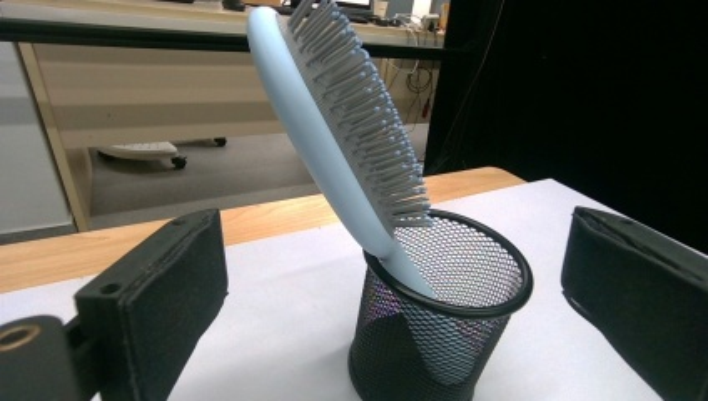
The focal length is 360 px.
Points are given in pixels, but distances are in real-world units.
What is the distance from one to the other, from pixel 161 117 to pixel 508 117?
1.277 meters

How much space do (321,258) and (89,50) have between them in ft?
3.617

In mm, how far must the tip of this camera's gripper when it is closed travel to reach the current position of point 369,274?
84

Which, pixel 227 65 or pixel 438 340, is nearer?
pixel 438 340

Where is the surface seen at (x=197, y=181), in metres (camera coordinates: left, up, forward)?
(0.723, 0.090, 1.669)

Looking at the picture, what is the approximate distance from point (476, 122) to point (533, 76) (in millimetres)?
260

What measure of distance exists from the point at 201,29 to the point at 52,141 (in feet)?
1.820

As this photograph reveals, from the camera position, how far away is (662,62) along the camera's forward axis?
0.990m

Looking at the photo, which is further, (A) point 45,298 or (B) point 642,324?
(A) point 45,298

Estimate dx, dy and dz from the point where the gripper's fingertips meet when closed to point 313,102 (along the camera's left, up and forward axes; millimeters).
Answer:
(24, 41, 10)

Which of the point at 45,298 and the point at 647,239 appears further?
the point at 45,298

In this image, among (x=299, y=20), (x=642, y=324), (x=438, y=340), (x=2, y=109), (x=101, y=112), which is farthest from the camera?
(x=101, y=112)

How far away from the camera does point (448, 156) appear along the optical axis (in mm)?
1468

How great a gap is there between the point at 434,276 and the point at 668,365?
0.549 feet

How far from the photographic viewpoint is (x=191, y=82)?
1191 mm

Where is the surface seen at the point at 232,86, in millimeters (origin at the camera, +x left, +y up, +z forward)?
(424, 400, 1261)

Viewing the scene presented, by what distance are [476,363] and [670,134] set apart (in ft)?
3.863

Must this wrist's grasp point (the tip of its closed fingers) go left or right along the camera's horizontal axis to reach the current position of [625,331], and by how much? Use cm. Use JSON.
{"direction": "right", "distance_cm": 4.6}

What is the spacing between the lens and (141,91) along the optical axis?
1135 millimetres

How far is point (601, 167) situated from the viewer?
1.171 metres

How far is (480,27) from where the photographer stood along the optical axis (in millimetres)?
1249

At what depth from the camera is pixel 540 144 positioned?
135.4 cm

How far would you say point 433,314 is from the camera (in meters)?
0.164

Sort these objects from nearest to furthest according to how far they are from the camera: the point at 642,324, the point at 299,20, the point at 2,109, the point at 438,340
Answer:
the point at 642,324, the point at 299,20, the point at 438,340, the point at 2,109

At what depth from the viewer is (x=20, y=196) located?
1.083 m

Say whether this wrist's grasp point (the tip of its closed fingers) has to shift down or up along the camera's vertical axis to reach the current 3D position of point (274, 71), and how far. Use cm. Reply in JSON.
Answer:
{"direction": "up", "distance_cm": 5.0}

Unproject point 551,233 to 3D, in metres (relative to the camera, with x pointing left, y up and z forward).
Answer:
(-0.230, -0.038, 0.420)
